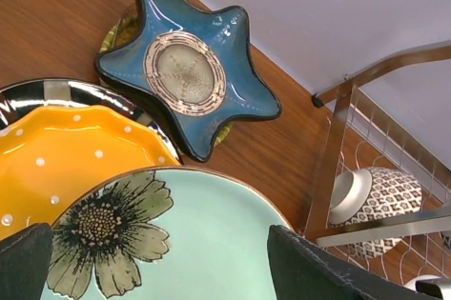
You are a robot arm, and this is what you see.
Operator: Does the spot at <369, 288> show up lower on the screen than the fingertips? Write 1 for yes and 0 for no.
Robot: 1
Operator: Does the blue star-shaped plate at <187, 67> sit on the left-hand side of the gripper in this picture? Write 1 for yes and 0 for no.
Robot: 0
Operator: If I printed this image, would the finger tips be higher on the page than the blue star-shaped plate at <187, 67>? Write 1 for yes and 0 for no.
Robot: 0
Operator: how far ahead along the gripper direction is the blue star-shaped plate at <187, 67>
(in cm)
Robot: 29.2
